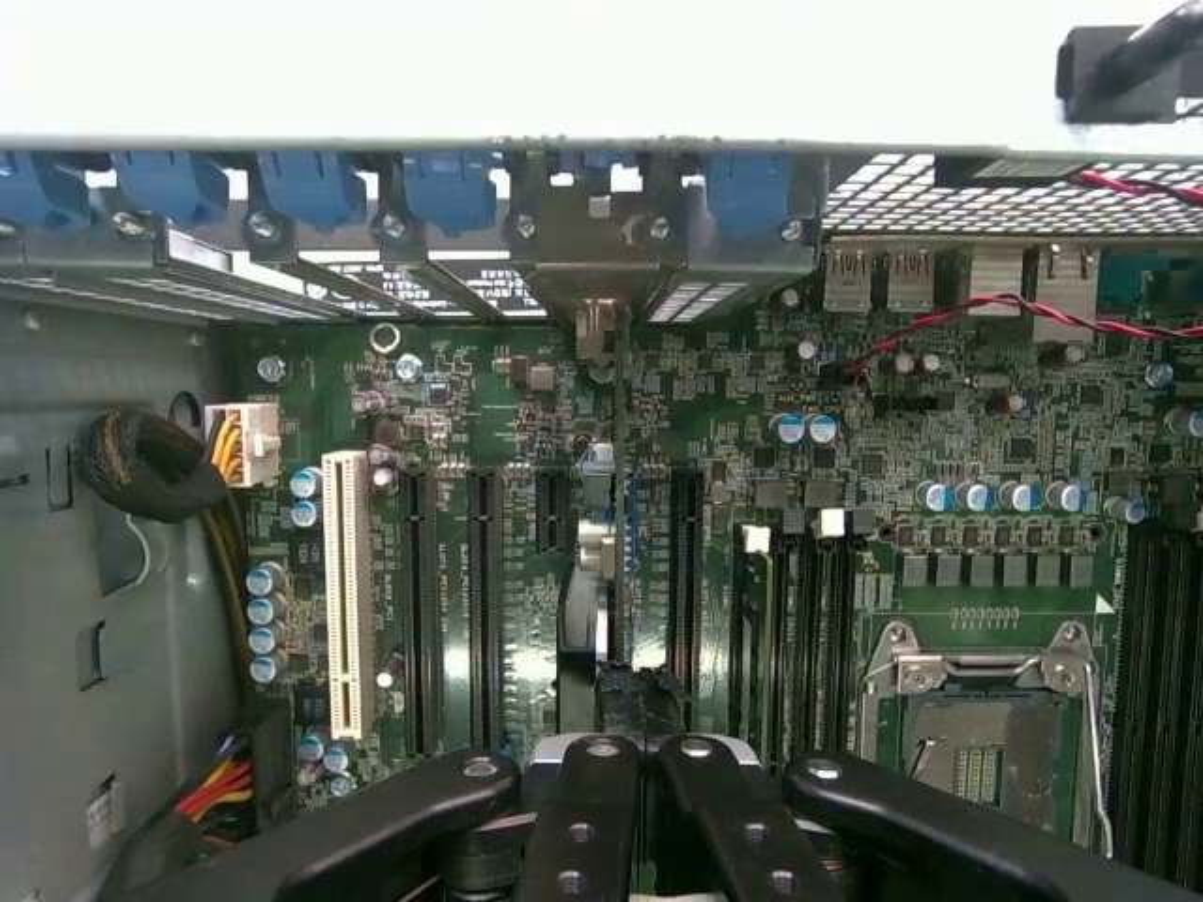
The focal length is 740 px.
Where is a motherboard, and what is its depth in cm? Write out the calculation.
Pixel: (861, 553)
Opposite edges: (248, 530), (1132, 576)
Size in the image = √((1132 - 248)² + (576 - 530)²) = 885 px
True size ≈ 27.7 cm
Depth = focal length · true size / size in the image = 740 · 27.7 / 885 = 23.2 cm
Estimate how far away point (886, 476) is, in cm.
22.7
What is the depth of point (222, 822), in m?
0.204
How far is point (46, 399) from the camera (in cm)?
15.5
